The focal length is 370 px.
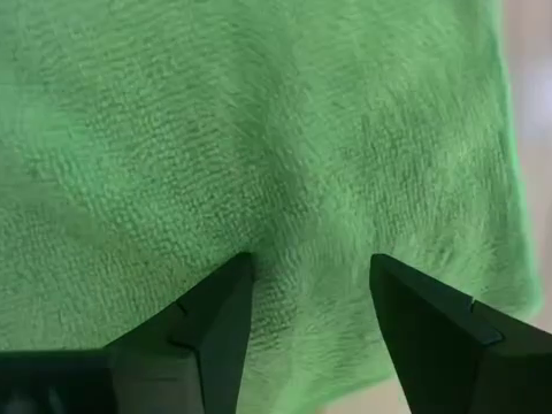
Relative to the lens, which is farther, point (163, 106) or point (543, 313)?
point (543, 313)

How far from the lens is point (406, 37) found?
104 millimetres

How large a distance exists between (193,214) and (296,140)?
0.115 ft

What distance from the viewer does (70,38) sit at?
0.089 m

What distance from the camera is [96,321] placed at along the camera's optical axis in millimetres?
106

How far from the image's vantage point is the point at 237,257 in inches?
4.04

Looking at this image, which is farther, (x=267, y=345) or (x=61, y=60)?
(x=267, y=345)

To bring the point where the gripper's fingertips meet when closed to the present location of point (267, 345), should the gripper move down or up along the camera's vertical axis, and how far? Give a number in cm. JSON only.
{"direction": "down", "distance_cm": 2.4}

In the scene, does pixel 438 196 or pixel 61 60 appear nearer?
pixel 61 60

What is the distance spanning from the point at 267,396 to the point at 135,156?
84mm

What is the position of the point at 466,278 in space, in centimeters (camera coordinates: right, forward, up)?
(6.5, 12.6, -2.5)

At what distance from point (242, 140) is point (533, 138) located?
0.095 m

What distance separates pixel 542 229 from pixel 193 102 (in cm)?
12.5

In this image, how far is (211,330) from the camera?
6.4 cm

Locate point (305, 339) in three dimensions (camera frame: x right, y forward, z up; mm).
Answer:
(9, 117, -42)

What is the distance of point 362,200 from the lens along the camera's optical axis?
11.3cm

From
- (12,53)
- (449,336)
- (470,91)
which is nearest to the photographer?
(449,336)

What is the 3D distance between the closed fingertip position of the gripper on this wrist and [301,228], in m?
0.014

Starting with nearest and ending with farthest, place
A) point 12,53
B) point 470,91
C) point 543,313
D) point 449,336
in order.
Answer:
point 449,336
point 12,53
point 470,91
point 543,313

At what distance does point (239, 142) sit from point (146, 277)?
0.151ft

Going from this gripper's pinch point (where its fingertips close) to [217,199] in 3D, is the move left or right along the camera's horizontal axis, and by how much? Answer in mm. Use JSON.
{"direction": "left", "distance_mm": 30}

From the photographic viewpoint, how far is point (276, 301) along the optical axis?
11.2 centimetres

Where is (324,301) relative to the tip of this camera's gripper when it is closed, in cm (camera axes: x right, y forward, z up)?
(0.1, 0.7, -1.1)

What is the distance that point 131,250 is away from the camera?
0.102 m

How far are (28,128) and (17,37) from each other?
2.1 cm

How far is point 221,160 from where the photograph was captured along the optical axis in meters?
0.103

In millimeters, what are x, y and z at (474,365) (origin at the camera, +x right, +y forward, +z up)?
(32, 59, -26)
